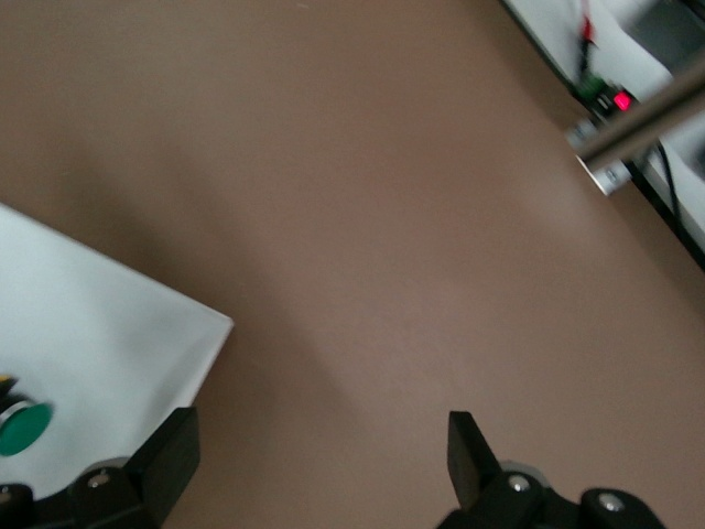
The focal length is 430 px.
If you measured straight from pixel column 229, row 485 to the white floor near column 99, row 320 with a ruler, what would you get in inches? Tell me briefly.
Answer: 7.5 in
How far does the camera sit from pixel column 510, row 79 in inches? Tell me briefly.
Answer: I'd say 18.6 in.
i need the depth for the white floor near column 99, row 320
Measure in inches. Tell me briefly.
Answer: It's 13.5 in away.
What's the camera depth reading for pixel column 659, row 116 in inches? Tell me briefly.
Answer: Close to 14.4 in.
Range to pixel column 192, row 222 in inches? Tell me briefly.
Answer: Looks like 16.6 in.
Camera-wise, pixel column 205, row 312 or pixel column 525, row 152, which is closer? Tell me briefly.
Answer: pixel column 205, row 312
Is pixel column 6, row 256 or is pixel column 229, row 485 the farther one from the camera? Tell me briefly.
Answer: That's pixel column 229, row 485.
